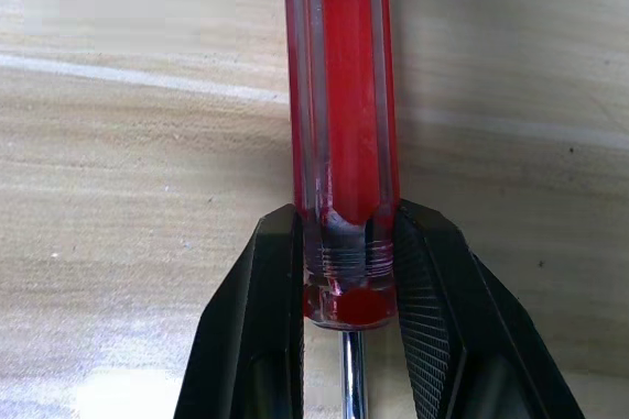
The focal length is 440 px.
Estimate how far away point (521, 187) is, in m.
0.11
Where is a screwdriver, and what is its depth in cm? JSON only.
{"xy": [344, 136], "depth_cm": 9.0}
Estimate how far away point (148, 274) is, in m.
0.11
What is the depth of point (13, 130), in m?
0.11
